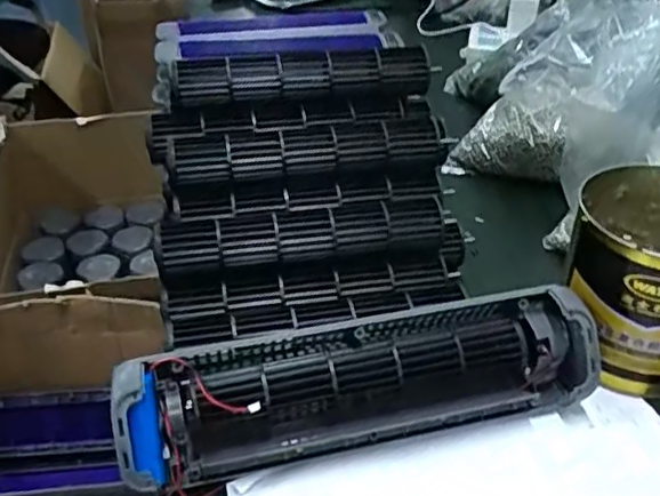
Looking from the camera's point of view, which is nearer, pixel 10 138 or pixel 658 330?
pixel 658 330

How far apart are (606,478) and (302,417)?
0.197 m

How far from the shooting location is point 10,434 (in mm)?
841

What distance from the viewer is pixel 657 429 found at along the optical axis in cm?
46.1

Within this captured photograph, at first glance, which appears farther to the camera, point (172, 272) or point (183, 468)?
point (172, 272)

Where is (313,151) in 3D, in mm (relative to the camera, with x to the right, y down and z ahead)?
(-13, -78, 552)

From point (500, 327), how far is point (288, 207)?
19.3cm

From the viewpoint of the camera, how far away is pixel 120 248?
1.128 meters

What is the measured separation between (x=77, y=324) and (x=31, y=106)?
564mm

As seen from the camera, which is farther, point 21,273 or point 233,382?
point 21,273

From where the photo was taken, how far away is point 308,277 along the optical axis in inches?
20.69

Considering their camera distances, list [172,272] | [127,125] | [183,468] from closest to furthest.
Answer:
1. [183,468]
2. [172,272]
3. [127,125]

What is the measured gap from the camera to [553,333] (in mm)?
470

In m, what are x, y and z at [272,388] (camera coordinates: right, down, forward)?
(-0.037, 0.089, 0.434)

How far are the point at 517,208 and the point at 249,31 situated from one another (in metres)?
0.352

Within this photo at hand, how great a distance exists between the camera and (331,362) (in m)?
0.437

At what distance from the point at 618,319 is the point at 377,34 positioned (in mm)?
516

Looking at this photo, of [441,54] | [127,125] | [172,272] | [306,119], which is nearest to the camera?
[172,272]

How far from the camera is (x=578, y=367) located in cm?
45.6

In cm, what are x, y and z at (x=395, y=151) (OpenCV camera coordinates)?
(5.4, -7.9, 55.8)

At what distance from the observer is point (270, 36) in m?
0.767

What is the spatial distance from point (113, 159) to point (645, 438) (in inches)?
38.68

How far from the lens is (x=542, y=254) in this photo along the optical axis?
0.618 meters
